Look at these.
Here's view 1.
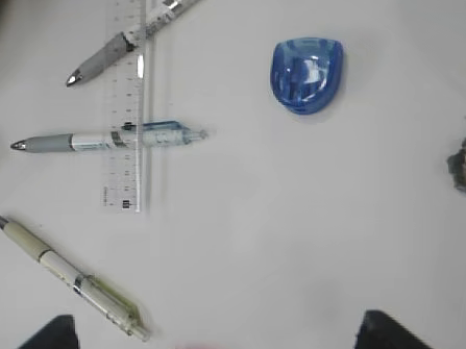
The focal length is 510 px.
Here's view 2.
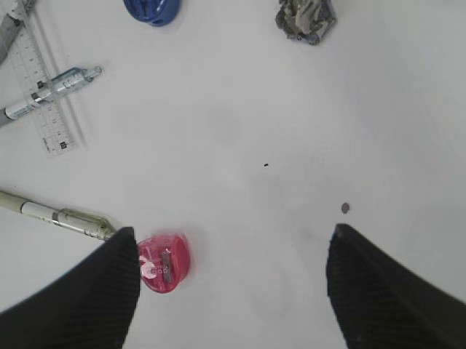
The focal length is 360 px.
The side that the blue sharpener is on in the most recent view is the left.
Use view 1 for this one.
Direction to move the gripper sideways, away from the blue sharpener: left.
